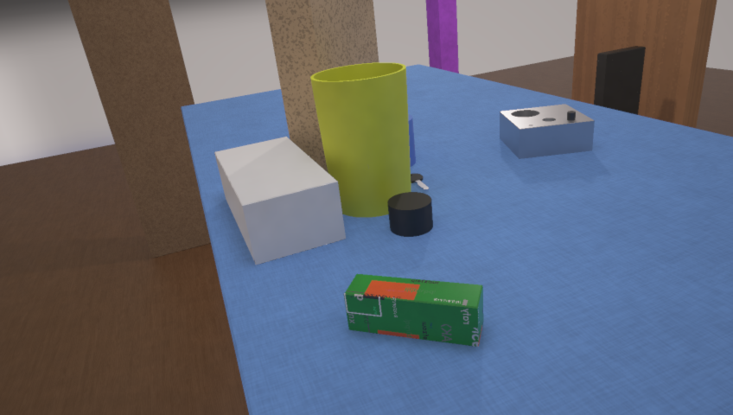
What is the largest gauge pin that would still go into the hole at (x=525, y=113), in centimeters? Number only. 3.6
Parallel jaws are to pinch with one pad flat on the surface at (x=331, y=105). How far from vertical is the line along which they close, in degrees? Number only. 88
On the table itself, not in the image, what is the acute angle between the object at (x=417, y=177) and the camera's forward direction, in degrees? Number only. 14
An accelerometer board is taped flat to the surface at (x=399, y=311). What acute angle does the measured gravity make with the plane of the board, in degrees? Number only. 0
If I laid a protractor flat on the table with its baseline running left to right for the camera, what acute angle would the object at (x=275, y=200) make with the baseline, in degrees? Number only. 67
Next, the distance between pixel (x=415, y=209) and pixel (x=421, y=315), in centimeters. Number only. 14.8
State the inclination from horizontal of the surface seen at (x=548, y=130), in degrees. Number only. 89
